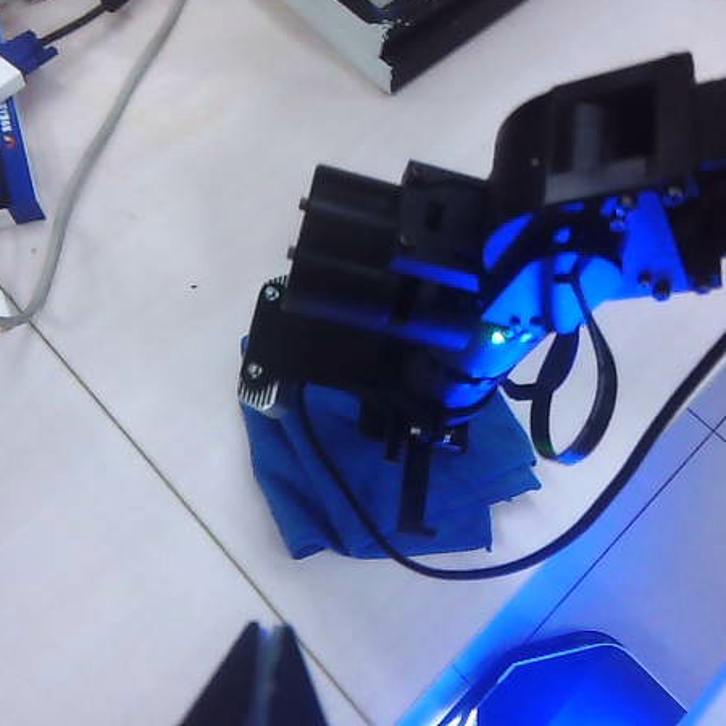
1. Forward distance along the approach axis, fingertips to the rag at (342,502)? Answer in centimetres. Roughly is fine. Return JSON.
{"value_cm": 27}
